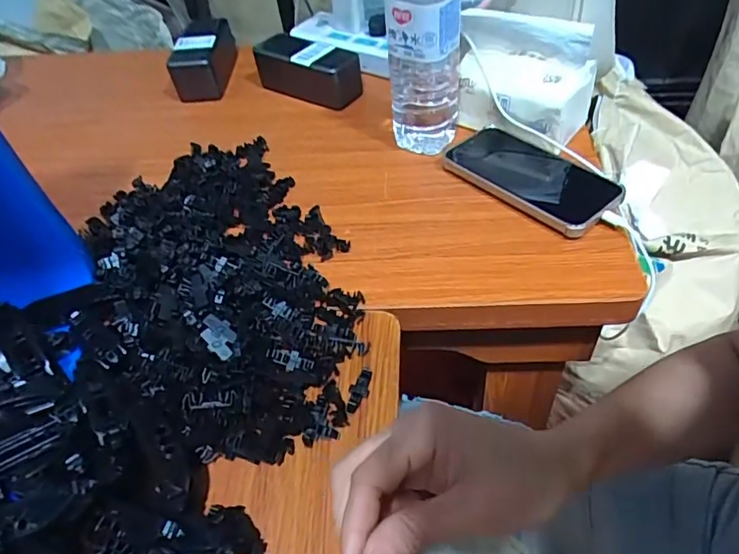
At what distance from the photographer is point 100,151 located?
0.614 m

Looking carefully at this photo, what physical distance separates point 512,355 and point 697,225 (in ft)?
1.080

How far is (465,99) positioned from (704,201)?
13.79 inches

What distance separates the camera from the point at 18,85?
0.728 meters

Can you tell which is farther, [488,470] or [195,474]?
[195,474]

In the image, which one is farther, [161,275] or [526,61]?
[526,61]

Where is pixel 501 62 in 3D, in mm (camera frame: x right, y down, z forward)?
(135, -216, 532)

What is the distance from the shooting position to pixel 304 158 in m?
0.570

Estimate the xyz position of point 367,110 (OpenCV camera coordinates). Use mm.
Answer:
(0, -196, 631)

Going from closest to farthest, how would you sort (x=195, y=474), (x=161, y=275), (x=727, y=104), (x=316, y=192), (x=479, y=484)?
1. (x=479, y=484)
2. (x=195, y=474)
3. (x=161, y=275)
4. (x=316, y=192)
5. (x=727, y=104)

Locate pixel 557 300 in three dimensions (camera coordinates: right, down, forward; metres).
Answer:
(0.151, 0.019, 0.407)

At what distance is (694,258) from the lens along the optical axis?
58.6cm

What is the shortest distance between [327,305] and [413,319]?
71 mm

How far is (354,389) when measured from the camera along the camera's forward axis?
36.4 cm

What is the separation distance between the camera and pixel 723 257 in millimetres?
589

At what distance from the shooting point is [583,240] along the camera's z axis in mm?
446

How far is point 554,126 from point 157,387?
1.406ft

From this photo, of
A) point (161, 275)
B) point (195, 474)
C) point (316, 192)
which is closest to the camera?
point (195, 474)

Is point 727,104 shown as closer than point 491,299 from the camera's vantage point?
No

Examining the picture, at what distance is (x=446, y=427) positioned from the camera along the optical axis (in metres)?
0.225

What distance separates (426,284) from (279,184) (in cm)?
19.4

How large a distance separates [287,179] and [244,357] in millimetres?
232

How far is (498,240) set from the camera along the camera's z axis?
459 mm
